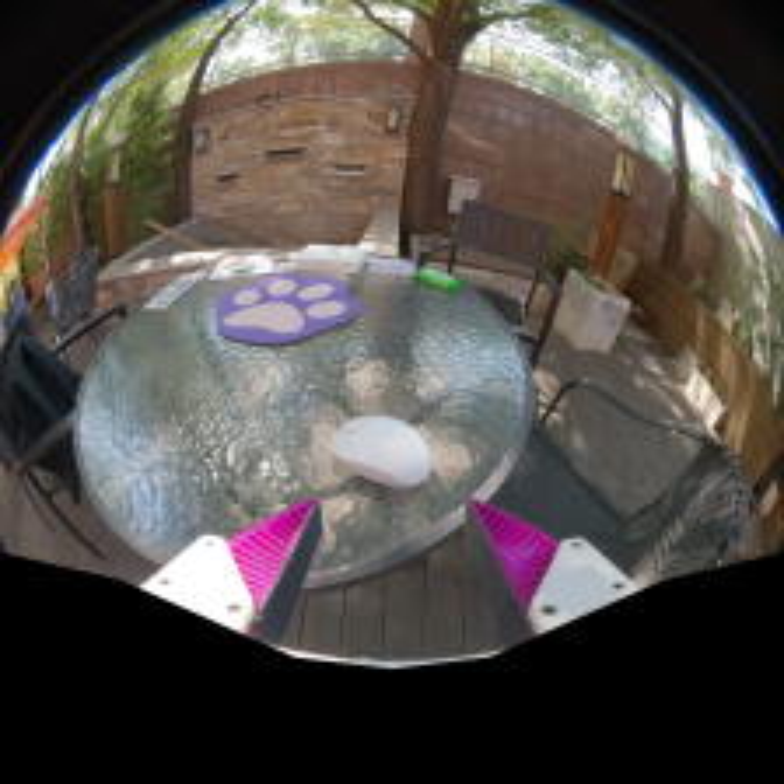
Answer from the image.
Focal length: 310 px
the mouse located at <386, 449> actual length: 0.090 m.
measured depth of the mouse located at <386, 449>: 0.266 m.
